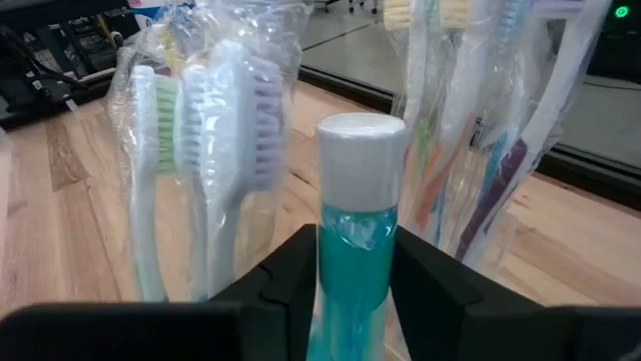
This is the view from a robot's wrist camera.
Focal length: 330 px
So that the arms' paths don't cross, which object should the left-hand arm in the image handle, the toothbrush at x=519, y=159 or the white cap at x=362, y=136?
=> the white cap
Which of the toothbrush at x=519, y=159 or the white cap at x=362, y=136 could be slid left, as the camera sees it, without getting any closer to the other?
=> the white cap
